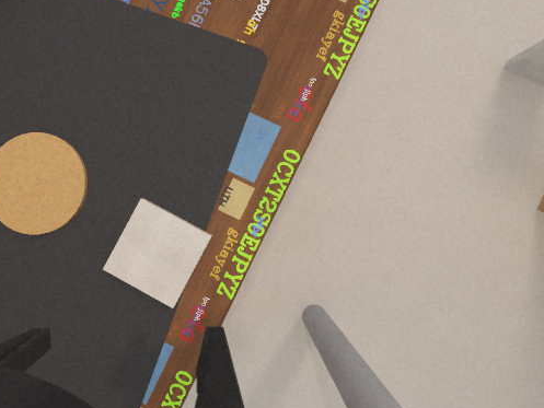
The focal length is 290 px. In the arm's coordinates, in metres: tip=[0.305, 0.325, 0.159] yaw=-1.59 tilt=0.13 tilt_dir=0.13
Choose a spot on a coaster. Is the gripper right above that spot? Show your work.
Coaster: pixel (36, 183)
Spot straight below the gripper: (201, 261)
Offset right in the image ≈ -0.144 m
Offset up in the image ≈ 0.072 m
Image right, in the arm's axes = (cos(yaw), sin(yaw)) = (cos(-1.59), sin(-1.59)) = (-0.019, -1.000)
Image up, in the arm's axes = (-sin(yaw), cos(yaw)) = (1.000, -0.019)
Move = offset right × image right + offset up × image up = -0.144 × (-0.019, -1.000) + 0.072 × (1.000, -0.019) = (0.075, 0.143) m
New position = tip + move = (0.305, 0.325) + (0.075, 0.143) = (0.380, 0.468) m
Length of the move = √(0.075² + 0.143²) = 0.161 m
Lined up (within 0.02 m)? 0.161 ≥ 0.02, so no
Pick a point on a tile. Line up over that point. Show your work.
Tile: pixel (158, 253)
Spot straight below the gripper: (201, 261)
Offset right in the image ≈ -0.035 m
Offset up in the image ≈ 0.009 m
Image right, in the arm's axes = (cos(yaw), sin(yaw)) = (cos(-1.59), sin(-1.59)) = (-0.019, -1.000)
Image up, in the arm's axes = (-sin(yaw), cos(yaw)) = (1.000, -0.019)
Move = offset right × image right + offset up × image up = -0.035 × (-0.019, -1.000) + 0.009 × (1.000, -0.019) = (0.010, 0.035) m
New position = tip + move = (0.305, 0.325) + (0.010, 0.035) = (0.315, 0.360) m
Length of the move = √(0.010² + 0.035²) = 0.036 m
Lined up before moving (within 0.02 m)? 0.036 ≥ 0.02, so no
